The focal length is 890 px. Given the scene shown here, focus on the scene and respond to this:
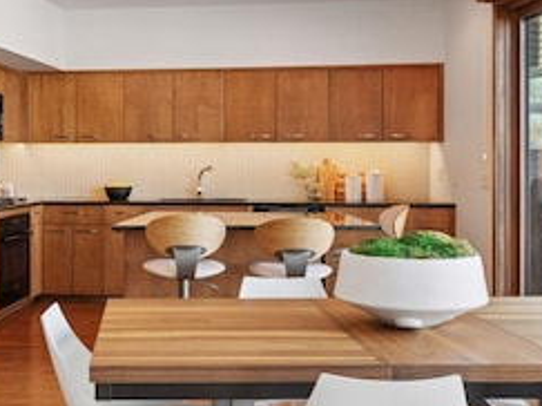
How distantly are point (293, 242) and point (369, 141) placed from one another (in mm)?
3741

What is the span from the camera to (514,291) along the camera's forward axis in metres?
6.43

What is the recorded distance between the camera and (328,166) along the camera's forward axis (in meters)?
8.20

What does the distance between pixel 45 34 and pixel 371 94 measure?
2.89 meters

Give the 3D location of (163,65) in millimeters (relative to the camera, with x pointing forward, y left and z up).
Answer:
(7941, 972, 1243)

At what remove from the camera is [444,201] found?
771 centimetres

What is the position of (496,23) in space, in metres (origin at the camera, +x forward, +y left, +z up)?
(6.58, -1.62, 1.31)

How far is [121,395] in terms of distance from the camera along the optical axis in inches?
84.9

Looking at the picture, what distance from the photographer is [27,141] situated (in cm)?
803

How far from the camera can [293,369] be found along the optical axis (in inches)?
85.7

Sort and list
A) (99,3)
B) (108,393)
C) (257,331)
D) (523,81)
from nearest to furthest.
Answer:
(108,393) < (257,331) < (523,81) < (99,3)

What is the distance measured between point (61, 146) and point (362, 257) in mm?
6181

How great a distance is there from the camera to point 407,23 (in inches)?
310

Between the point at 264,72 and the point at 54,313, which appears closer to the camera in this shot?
the point at 54,313

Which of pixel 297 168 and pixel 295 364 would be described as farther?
pixel 297 168

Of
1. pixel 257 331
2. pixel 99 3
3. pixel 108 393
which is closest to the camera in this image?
pixel 108 393

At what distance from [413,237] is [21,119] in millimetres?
5945

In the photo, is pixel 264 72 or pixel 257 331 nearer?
pixel 257 331

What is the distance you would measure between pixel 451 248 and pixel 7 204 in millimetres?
5209

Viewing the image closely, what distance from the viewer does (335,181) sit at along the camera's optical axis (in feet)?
26.8

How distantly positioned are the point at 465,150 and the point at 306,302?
14.4 feet

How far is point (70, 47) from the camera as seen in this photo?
7.87 meters

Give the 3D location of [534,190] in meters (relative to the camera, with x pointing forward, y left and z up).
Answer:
(6.20, -1.76, 0.09)
